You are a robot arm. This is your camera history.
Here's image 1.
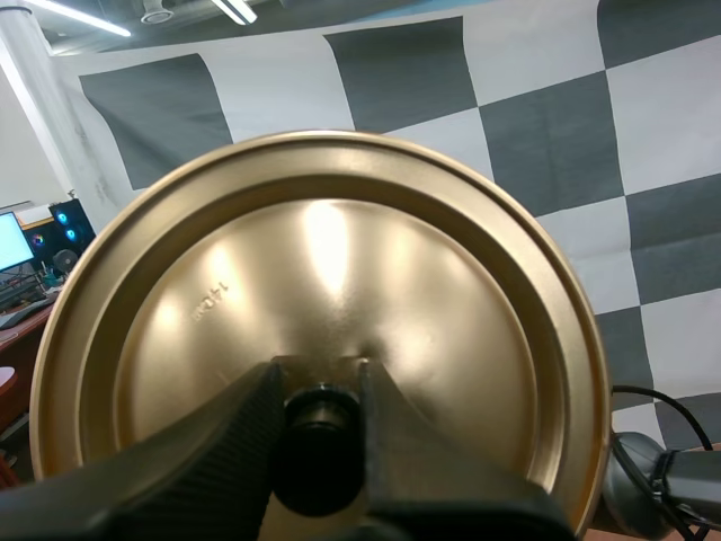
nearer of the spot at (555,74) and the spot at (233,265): the spot at (233,265)
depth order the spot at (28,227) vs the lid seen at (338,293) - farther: the spot at (28,227)
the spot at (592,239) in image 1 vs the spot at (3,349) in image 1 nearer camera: the spot at (592,239) in image 1
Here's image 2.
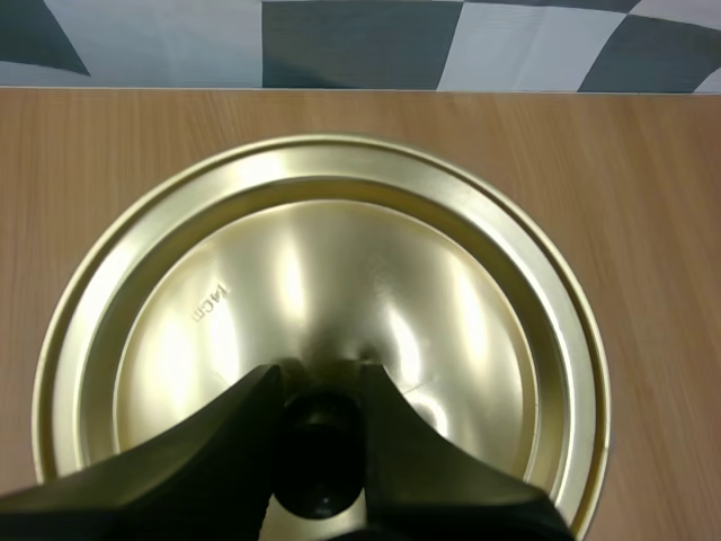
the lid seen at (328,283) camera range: 0.5 ft
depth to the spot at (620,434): 1.2 ft
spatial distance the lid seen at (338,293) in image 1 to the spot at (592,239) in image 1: 1.8 ft
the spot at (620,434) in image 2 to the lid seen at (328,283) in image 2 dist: 1.1 ft
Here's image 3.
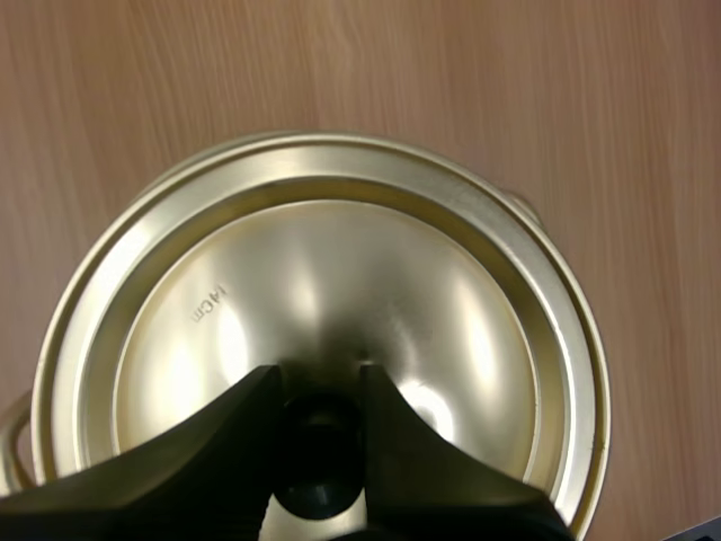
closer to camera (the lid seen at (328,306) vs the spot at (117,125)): the lid seen at (328,306)
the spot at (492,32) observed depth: 0.9 ft
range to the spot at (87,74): 0.7 ft
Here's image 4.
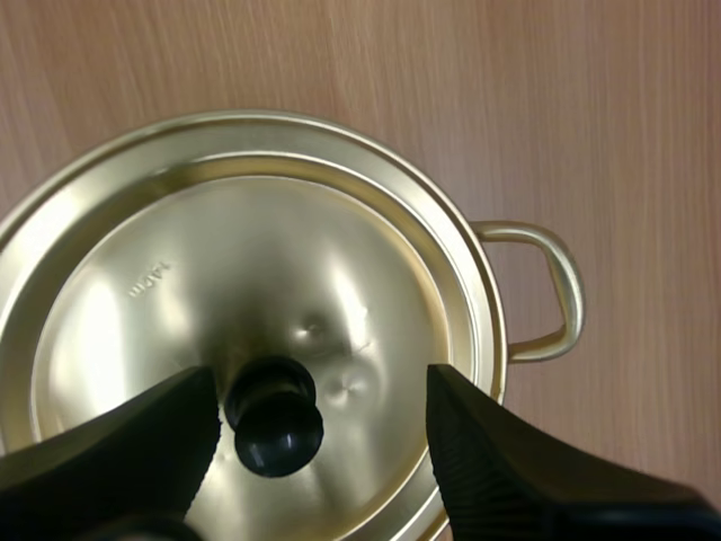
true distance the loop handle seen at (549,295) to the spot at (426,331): 0.4 ft
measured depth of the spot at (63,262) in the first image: 10.8 ft
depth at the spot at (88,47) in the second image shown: 1.2 ft
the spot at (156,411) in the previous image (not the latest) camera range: 0.4 ft
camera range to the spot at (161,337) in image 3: 0.4 ft
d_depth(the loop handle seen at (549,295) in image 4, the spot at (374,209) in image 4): 0.4 ft
